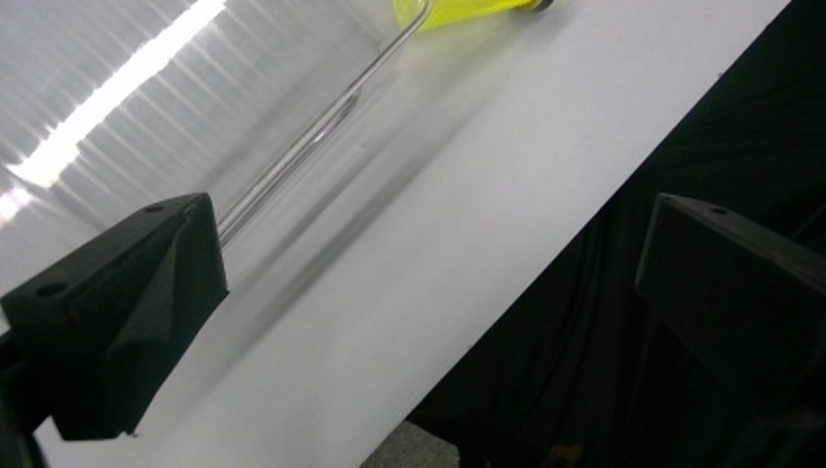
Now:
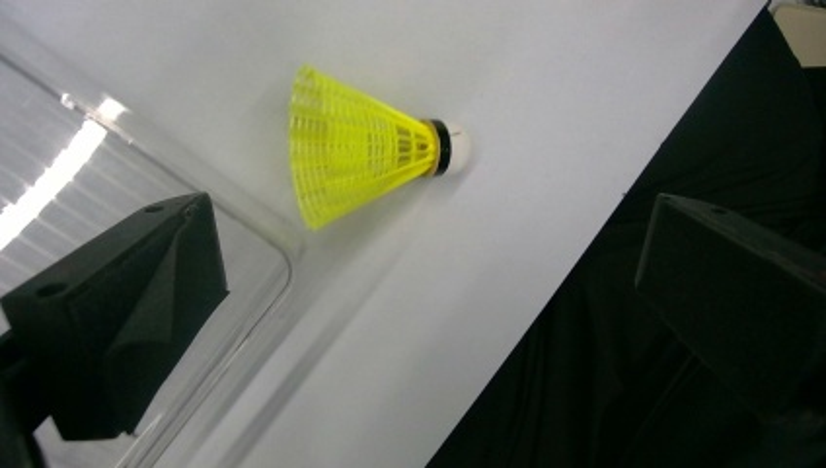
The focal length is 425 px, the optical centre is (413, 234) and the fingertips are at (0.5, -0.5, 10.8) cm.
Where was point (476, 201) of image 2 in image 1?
[571, 55]
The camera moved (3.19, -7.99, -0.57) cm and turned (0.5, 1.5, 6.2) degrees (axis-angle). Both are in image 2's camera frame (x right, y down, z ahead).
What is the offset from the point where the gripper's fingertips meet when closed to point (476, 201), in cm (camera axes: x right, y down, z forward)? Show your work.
Same point in image 1: (571, 55)
Lens distortion: small
Without the rotation = (571, 55) rotated by (-0.5, -1.5, -6.2) degrees = (538, 46)
Shift in y = 46 − 201 = -155 px
Pixels from centre = 46 − 234 = -188 px
Depth = (focal length × move down − pixels from centre × move ahead) / shift = (425 × (-7.99) − (-188) × (-0.57)) / (-155) = (-3395.75 − 107.16) / (-155) = -3502.91 / (-155) = 22.6 cm
Right of the camera = (x − centre x) × depth / focal length = (476 − 413) × 22.6 / 425 = 3.4 cm
Down from the camera = (y − centre y) × depth / focal length = (201 − 234) × 22.6 / 425 = -1.8 cm
From the fingertips = (right, down, depth) − fingertips = (3.4, -1.8, 22.6) − (0.5, -0.5, 10.8) = (2.9, -1.3, 11.8) cm
If I closed now, would that point be between the fingertips? no
